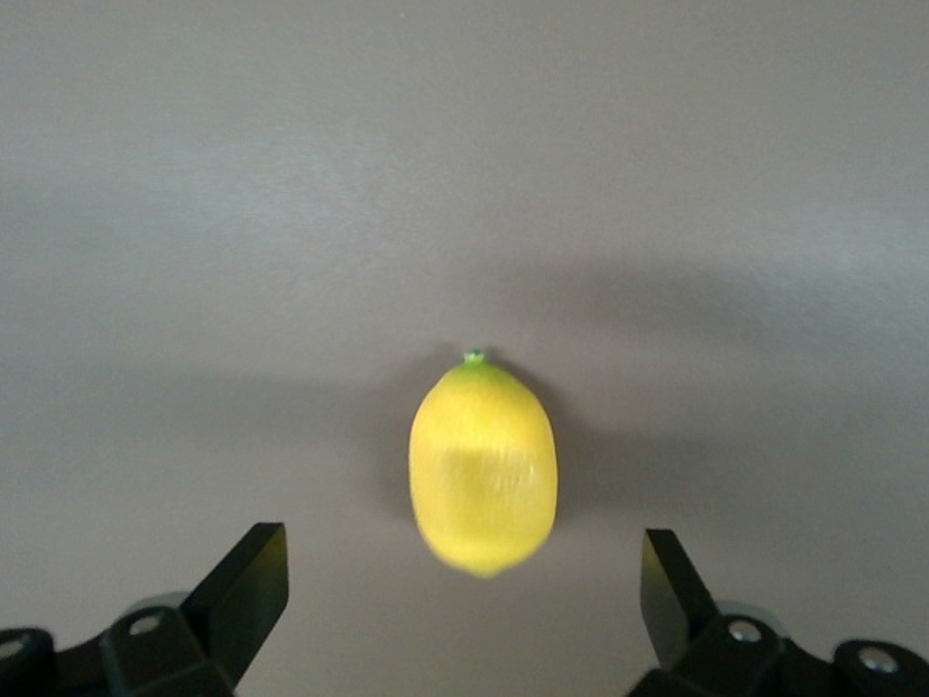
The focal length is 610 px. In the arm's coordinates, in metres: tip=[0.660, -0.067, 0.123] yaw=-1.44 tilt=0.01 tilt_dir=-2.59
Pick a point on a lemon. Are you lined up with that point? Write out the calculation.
Lemon: at (482, 463)
Going straight down, the gripper lands at: (476, 473)
Gap right in the picture ≈ 0.002 m
Gap up in the picture ≈ 0.004 m
Picture right, in the arm's axes = (cos(yaw), sin(yaw)) = (cos(-1.44), sin(-1.44)) = (0.130, -0.991)
Picture up, in the arm's axes = (-sin(yaw), cos(yaw)) = (0.991, 0.130)
Move = gap right · picture right + gap up · picture up = 0.002 · (0.130, -0.991) + 0.004 · (0.991, 0.130) = (0.004, -0.001) m
New position = tip + move = (0.660, -0.067) + (0.004, -0.001) = (0.664, -0.068) m
Distance to move = √(0.004² + (-0.001)²) = 0.004 m
Lined up (within 0.02 m)? 0.004 < 0.02, so yes
